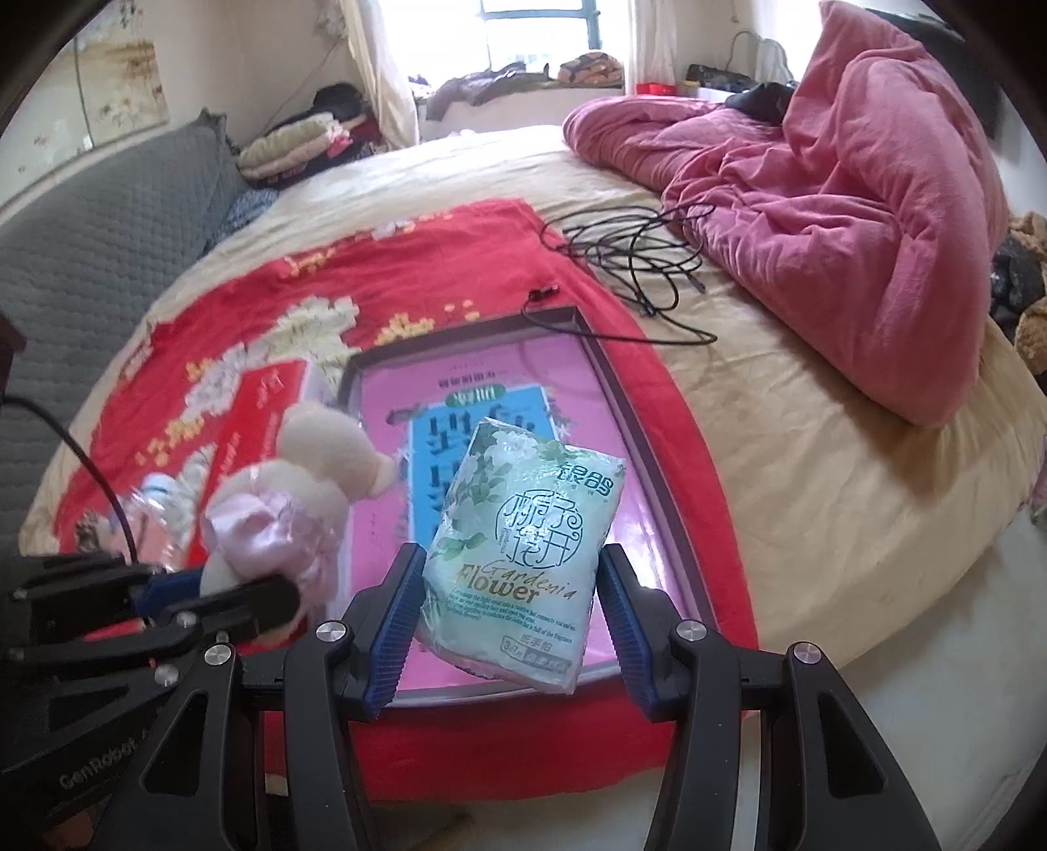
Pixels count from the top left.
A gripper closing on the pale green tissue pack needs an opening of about 5 cm.
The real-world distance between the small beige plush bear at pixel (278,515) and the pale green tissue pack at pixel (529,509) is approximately 9 cm.
